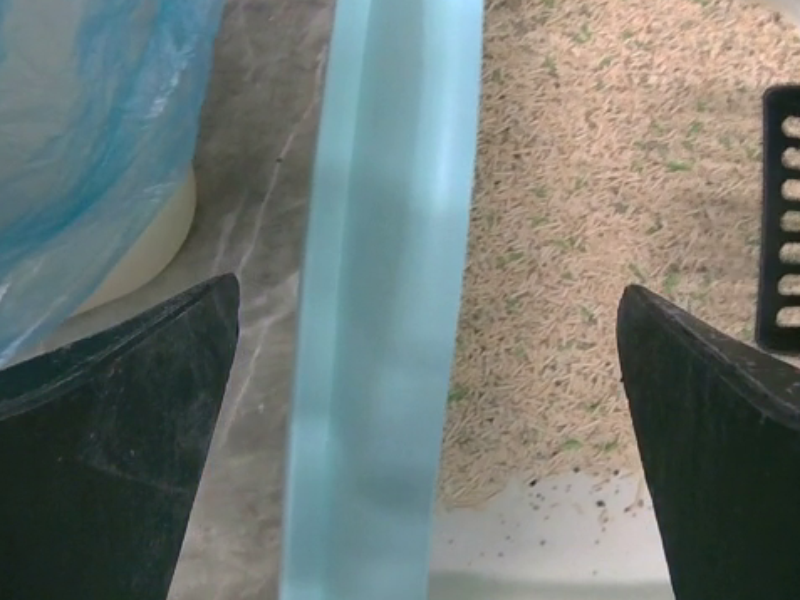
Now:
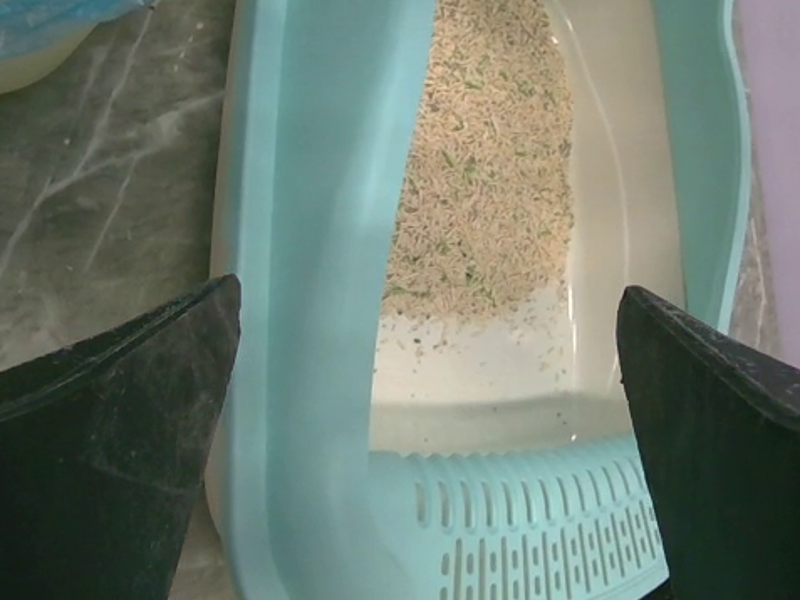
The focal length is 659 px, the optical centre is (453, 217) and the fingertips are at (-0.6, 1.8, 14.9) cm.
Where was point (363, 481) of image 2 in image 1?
out of view
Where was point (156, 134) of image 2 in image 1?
[287, 297]
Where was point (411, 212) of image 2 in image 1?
[587, 348]
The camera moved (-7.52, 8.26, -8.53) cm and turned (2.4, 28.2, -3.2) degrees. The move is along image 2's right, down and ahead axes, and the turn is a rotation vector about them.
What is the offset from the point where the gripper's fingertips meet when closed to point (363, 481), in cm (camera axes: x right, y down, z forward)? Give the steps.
Same point in image 1: out of view, so can't triangulate
Depth by eye ≈ 23.4 cm
Right of the camera = (x − centre x) × depth ÷ focal length = (363 − 453) × 23.4 ÷ 659 = -3.2 cm
Down from the camera = (y − centre y) × depth ÷ focal length = (481 − 217) × 23.4 ÷ 659 = 9.4 cm
From the fingertips = (right, down, depth) − fingertips = (-3.2, 9.4, 23.4) − (-0.6, 1.8, 14.9) = (-2.6, 7.6, 8.5) cm
Would the fingertips close on that exact spot? no
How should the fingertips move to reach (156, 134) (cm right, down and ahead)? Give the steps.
Same point in image 1: (287, 297)
Lens distortion: small
With the camera's turn undone = (287, 297) rotated by (-2.4, -28.2, 3.2) degrees = (-158, 332)
Disparity in x = -158 − 156 = -314 px
Pixels from centre = -158 − 453 = -611 px
Depth = (focal length × move right − pixels from centre × move ahead) ÷ disparity = (659 × (-7.52) − (-611) × (-8.53)) ÷ (-314) = (-4955.68 − 5211.83) ÷ (-314) = -10167.51 ÷ (-314) = 32.4 cm
Right of the camera ≈ -14.8 cm
Down from the camera ≈ -4.1 cm
From the fingertips = (right, down, depth) − fingertips = (-14.8, -4.1, 32.4) − (-0.6, 1.8, 14.9) = (-14.2, -5.9, 17.5) cm
Would the fingertips close on that exact spot? no
